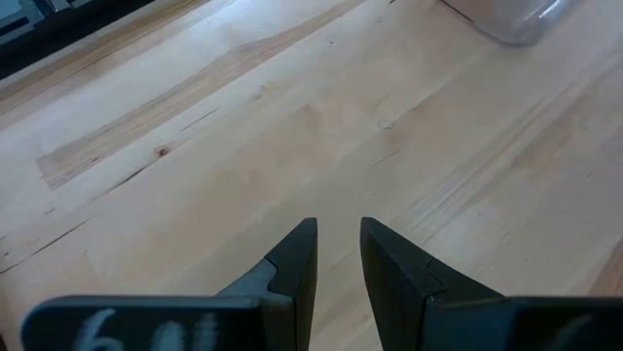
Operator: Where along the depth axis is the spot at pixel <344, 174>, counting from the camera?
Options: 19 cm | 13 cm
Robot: 19 cm
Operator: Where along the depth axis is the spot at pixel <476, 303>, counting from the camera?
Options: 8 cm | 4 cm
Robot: 4 cm
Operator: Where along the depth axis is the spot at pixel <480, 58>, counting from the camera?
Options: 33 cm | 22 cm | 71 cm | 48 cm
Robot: 22 cm
